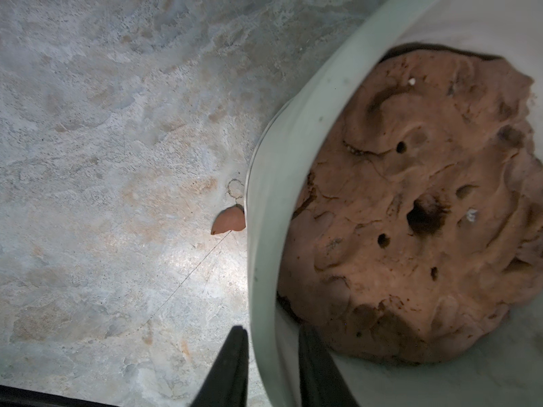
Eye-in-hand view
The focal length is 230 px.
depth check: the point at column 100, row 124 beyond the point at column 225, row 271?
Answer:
Nope
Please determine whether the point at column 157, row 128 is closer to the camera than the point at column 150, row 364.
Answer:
Yep
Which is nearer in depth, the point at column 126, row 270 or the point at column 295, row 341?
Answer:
The point at column 295, row 341
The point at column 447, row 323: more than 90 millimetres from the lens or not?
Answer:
Yep
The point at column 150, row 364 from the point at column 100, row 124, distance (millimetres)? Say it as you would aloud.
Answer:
Two hundred forty-nine millimetres
